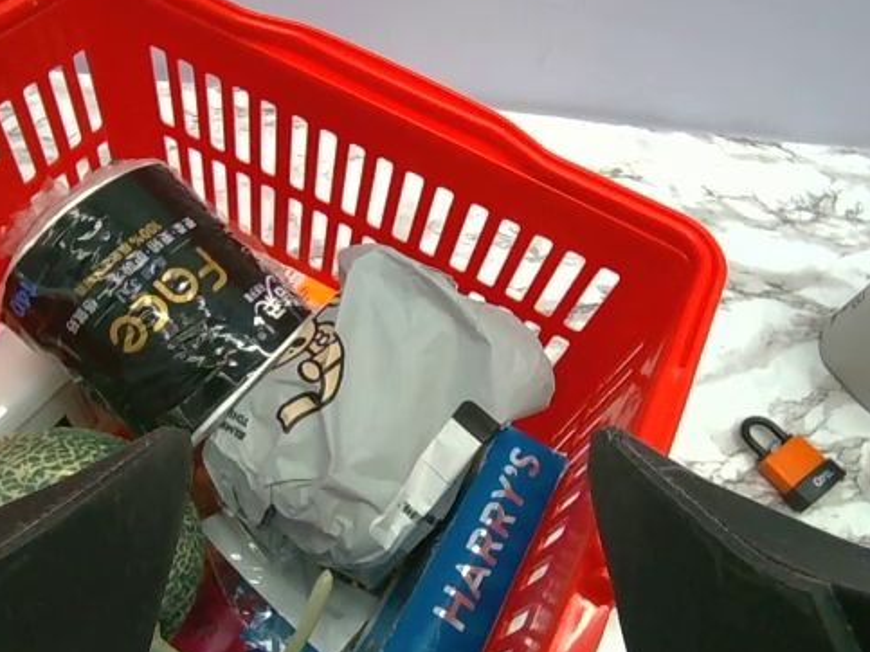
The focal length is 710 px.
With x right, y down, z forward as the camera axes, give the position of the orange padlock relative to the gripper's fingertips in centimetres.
[27.0, 5.8, 34.5]

